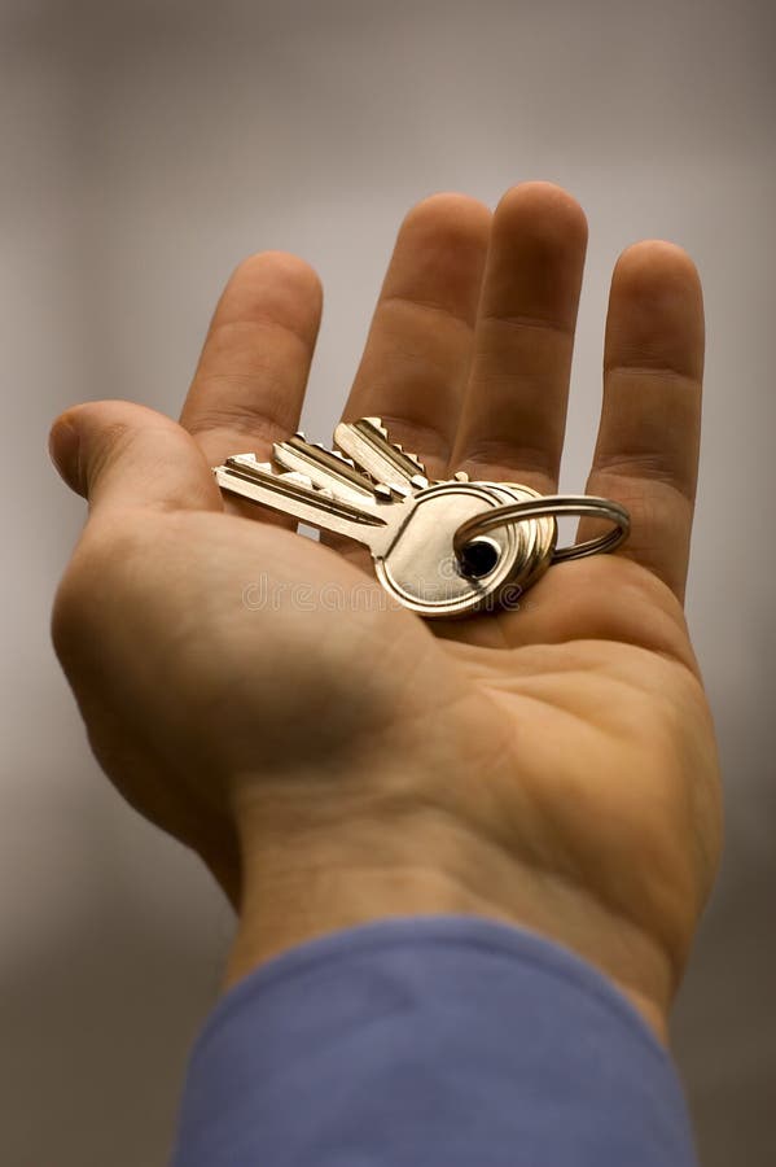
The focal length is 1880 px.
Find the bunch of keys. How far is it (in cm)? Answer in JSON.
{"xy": [420, 519], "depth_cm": 32.2}
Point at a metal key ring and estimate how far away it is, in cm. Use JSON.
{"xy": [551, 511], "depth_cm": 30.2}
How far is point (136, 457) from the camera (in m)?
0.293
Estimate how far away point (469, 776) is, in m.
0.251
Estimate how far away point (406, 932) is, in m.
0.234
